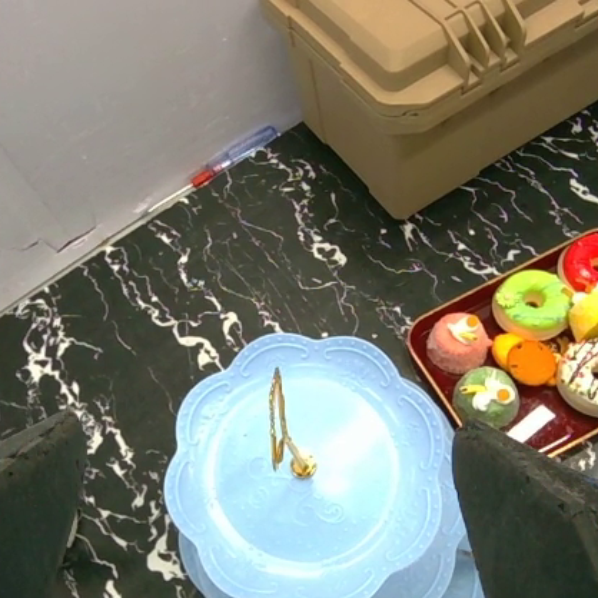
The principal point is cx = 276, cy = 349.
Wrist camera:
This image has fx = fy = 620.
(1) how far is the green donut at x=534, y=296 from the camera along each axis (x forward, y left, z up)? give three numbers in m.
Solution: (0.571, -0.239, 0.049)
